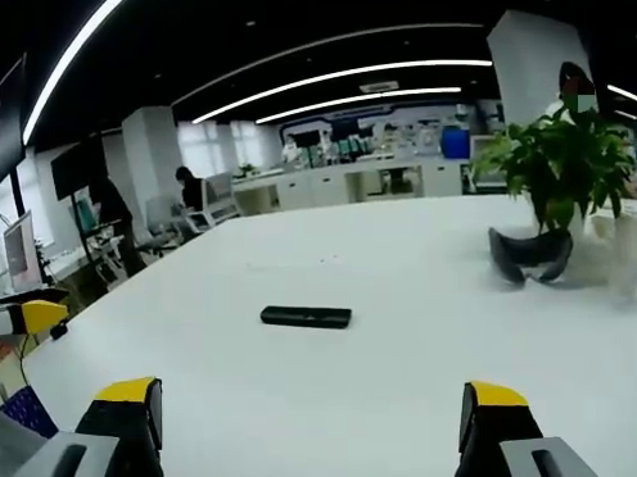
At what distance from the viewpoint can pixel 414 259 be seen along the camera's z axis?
1.775ft

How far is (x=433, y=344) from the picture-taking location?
30.8 centimetres

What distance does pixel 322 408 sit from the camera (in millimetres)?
249

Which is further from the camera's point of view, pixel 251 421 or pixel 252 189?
pixel 252 189

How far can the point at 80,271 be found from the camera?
1451 millimetres

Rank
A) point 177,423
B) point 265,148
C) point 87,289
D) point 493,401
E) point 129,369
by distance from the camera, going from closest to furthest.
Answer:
point 493,401 → point 177,423 → point 129,369 → point 87,289 → point 265,148

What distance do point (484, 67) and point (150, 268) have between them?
16.948ft

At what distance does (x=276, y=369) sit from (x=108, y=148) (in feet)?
14.08

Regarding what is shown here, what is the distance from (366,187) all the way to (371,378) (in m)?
3.26

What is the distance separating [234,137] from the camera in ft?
15.10

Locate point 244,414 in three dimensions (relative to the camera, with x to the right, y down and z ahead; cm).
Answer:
(-8.2, 19.8, 25.0)

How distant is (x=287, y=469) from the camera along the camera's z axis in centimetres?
17.9

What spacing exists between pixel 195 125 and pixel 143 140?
4.297ft

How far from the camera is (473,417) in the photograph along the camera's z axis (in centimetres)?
6.5

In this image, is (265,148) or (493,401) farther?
(265,148)

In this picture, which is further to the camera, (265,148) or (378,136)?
(265,148)

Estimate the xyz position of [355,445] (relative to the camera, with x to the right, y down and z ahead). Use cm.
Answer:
(3.6, 19.3, 19.8)

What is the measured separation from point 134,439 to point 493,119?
5174 millimetres

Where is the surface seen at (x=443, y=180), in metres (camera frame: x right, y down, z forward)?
(1.137, -0.540, 2.247)

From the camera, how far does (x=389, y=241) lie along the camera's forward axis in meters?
0.66

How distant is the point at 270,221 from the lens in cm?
108.7

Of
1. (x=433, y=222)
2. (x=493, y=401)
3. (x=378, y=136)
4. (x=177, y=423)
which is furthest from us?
(x=378, y=136)

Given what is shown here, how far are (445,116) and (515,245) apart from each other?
4.77 meters
